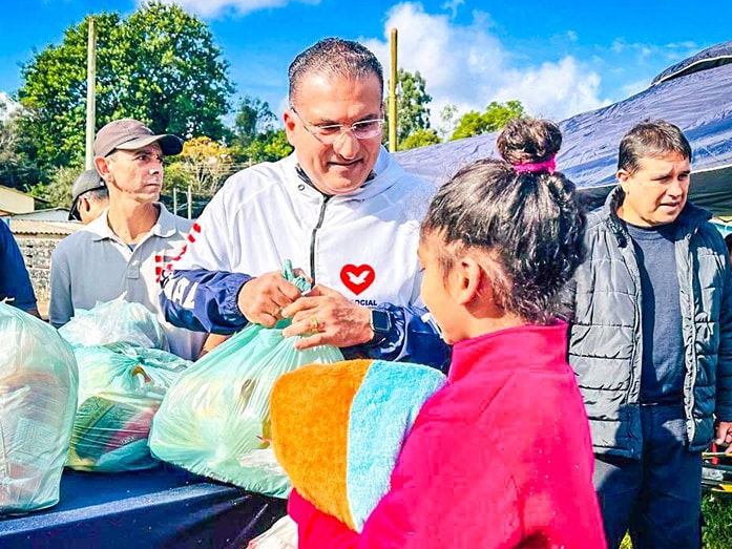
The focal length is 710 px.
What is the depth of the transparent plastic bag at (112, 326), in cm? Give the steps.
Edge pixels: (59, 328), (164, 331)
Real size: about 27.5 cm
Size in pixels = sqrt((164 - 59)^2 + (331 - 328)^2) = 105 px
Depth = focal length * real size / size in pixels = 710 * 27.5 / 105 = 186.0 cm
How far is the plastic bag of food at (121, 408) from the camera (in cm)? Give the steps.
Edge pixels: (128, 343), (128, 471)
Real size: about 27.6 cm
Size in pixels = 471 - 343 = 128 px
Depth = focal length * real size / size in pixels = 710 * 27.6 / 128 = 153.1 cm
